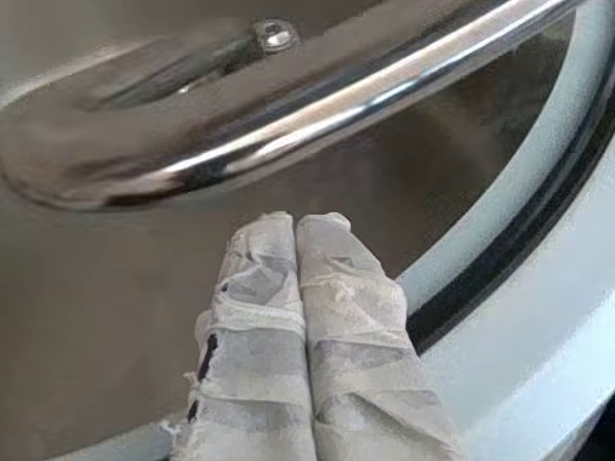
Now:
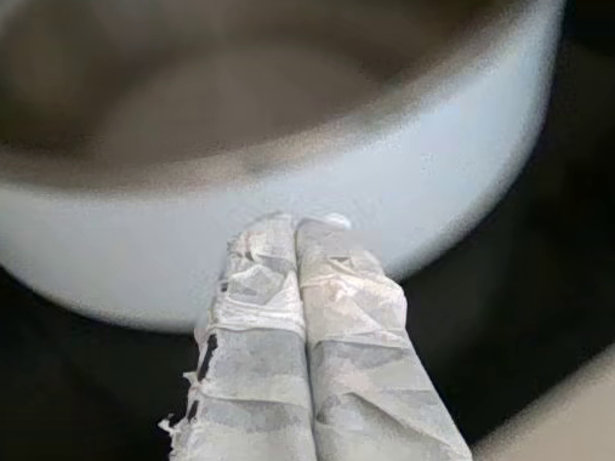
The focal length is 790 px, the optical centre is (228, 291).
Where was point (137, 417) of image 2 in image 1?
out of view
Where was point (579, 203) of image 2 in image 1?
out of view
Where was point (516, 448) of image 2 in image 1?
out of view
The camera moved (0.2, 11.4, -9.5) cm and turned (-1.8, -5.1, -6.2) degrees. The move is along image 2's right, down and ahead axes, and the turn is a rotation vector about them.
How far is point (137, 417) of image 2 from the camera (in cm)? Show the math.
Same point in image 1: out of view, so can't triangulate
Estimated depth ~ 33.1 cm
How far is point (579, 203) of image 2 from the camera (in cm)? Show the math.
Same point in image 1: out of view, so can't triangulate
Estimated depth ~ 36.3 cm
